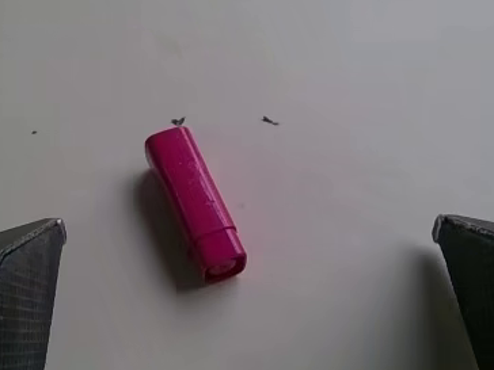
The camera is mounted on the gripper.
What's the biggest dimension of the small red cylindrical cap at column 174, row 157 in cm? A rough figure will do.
Looks like 3 centimetres.
